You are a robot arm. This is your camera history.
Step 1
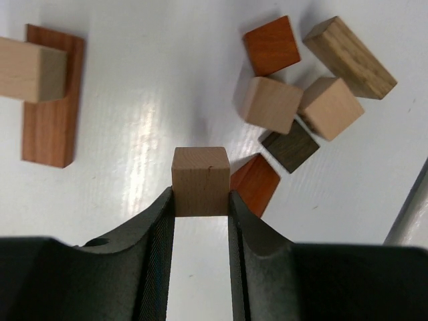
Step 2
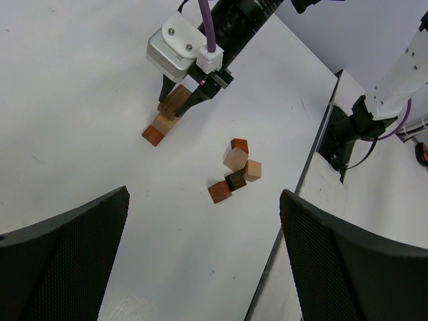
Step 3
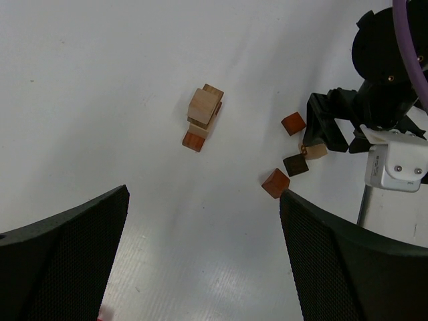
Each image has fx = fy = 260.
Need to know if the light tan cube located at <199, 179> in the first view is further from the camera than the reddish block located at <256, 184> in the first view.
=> no
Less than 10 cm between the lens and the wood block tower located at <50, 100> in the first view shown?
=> no
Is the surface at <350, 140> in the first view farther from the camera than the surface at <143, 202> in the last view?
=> no
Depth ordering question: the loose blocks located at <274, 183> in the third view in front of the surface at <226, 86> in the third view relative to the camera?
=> yes
